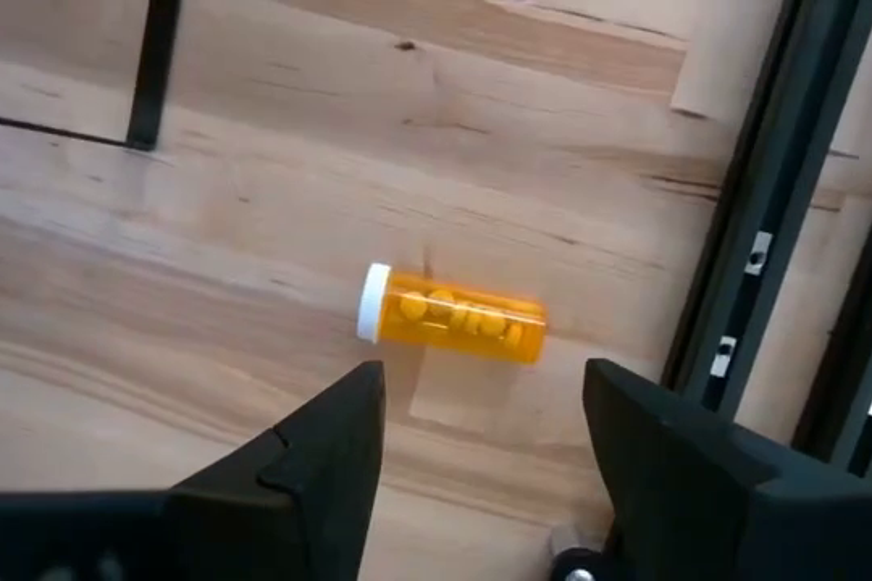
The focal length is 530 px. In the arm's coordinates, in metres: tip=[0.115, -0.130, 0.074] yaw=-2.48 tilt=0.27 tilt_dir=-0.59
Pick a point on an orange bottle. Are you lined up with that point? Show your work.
Orange bottle: at (457, 317)
Spot straight below the gripper: (492, 320)
Error right in the picture ≈ -0.012 m
Error up in the picture ≈ 0.001 m
Picture right, in the arm's axes = (cos(yaw), sin(yaw)) = (cos(-2.48), sin(-2.48)) = (-0.789, -0.614)
Picture up, in the arm's axes = (-sin(yaw), cos(yaw)) = (0.614, -0.789)
Move = error right × picture right + error up × picture up = -0.012 × (-0.789, -0.614) + 0.001 × (0.614, -0.789) = (0.010, 0.007) m
New position = tip + move = (0.115, -0.130) + (0.010, 0.007) = (0.125, -0.123) m
Length of the move = √(0.010² + 0.007²) = 0.012 m
Lined up (within 0.02 m)? 0.012 < 0.02, so yes
